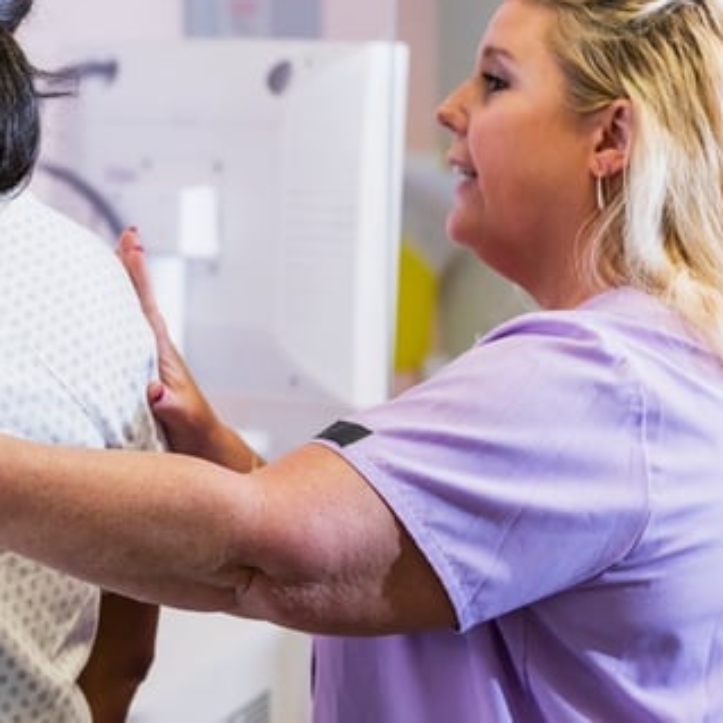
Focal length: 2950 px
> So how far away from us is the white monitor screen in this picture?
The white monitor screen sits about 2.95 m away.
